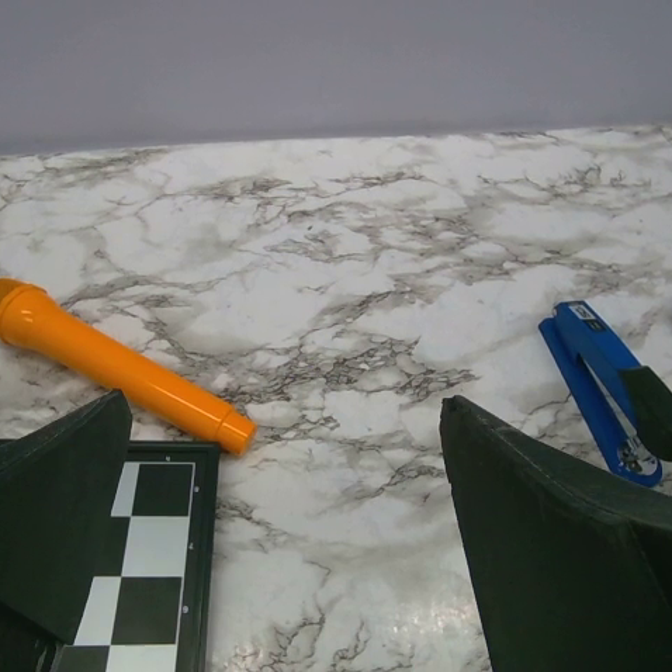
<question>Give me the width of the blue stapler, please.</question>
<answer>57 millimeters</answer>
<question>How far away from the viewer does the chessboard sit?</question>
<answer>304 millimeters</answer>
